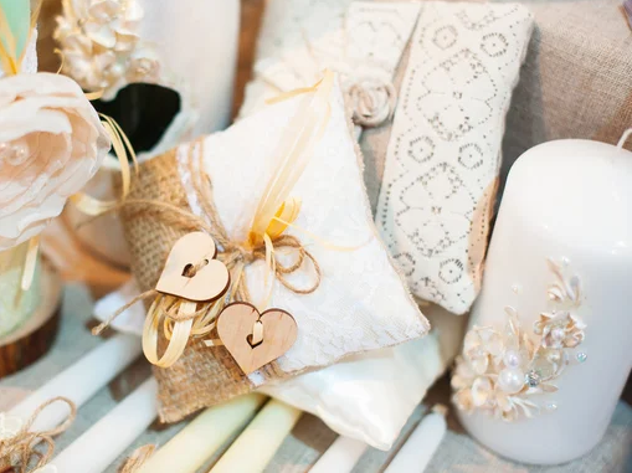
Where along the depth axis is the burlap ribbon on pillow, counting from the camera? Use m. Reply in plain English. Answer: The depth is 0.500m.
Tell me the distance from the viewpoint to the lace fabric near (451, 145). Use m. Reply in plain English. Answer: It's roughly 0.485m from the lens.
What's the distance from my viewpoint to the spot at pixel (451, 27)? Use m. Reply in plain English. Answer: Somewhere near 0.500m.
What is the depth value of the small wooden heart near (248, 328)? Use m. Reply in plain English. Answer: I'd estimate 0.454m.
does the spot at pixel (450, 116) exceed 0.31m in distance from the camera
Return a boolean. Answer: true
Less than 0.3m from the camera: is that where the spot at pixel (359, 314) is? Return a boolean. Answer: false
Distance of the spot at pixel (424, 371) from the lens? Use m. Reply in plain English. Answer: 0.514m.
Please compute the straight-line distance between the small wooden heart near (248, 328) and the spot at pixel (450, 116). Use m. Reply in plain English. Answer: Roughly 0.142m.
